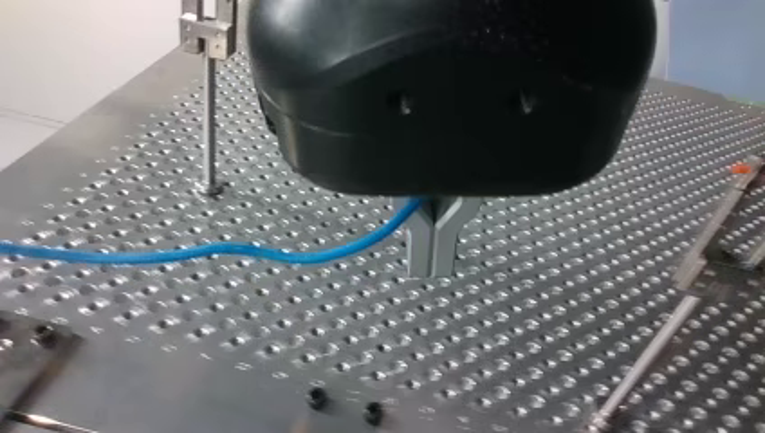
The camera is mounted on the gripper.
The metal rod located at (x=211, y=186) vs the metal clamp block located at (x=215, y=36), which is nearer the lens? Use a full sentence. Between the metal rod located at (x=211, y=186) and the metal clamp block located at (x=215, y=36), the one more in the foreground is the metal clamp block.
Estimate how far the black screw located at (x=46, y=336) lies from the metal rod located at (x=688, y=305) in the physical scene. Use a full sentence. The segment joining the metal rod located at (x=688, y=305) and the black screw located at (x=46, y=336) has a length of 0.310 metres.
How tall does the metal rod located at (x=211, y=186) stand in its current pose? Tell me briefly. The metal rod located at (x=211, y=186) stands 0.098 metres high.
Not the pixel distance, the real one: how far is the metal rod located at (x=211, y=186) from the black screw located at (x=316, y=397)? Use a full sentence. Taking depth into account, the metal rod located at (x=211, y=186) and the black screw located at (x=316, y=397) are 0.189 metres apart.
